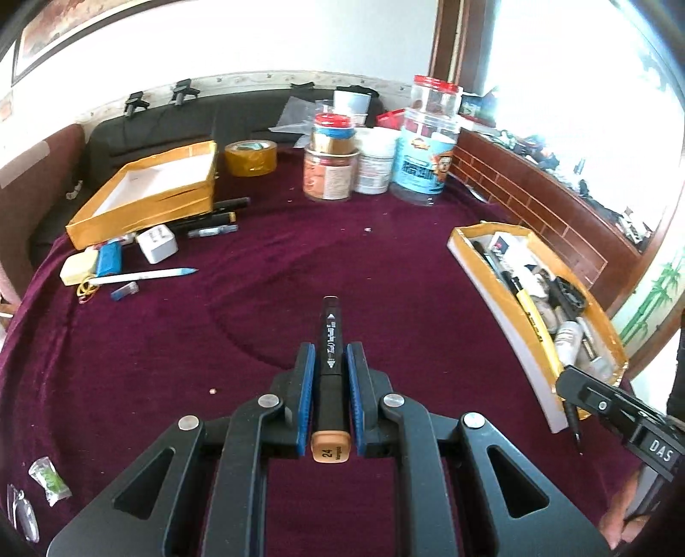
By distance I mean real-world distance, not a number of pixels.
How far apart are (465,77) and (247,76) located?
4.022 feet

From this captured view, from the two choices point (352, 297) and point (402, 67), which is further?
point (402, 67)

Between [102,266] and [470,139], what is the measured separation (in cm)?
142.1

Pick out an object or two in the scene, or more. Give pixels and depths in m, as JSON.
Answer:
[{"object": "black marker", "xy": [330, 342], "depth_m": 0.125}, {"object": "tape roll", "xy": [251, 157], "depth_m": 0.438}, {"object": "white plug", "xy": [157, 244], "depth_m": 0.260}, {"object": "empty yellow tray", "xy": [141, 209], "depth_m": 0.261}, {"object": "maroon cloth", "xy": [171, 364], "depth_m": 0.186}, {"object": "white pen", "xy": [145, 275], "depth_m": 0.244}]

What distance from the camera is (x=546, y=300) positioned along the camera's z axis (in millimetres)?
244

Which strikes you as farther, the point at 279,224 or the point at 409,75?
the point at 409,75

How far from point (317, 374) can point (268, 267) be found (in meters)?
0.193

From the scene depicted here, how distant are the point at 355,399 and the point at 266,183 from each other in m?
0.436

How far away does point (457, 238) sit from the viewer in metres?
0.323

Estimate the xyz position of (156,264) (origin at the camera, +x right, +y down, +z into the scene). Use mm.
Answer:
(-206, -20, 266)

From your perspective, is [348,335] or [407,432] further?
[348,335]

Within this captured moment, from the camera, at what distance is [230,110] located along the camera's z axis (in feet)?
3.556

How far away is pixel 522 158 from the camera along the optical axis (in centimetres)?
76.8

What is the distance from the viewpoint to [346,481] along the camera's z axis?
0.140m

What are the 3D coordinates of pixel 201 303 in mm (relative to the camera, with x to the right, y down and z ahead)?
(-126, 21, 238)

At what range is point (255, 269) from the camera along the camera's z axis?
278 mm

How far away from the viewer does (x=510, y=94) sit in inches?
31.44

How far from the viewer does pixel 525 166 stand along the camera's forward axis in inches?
29.59
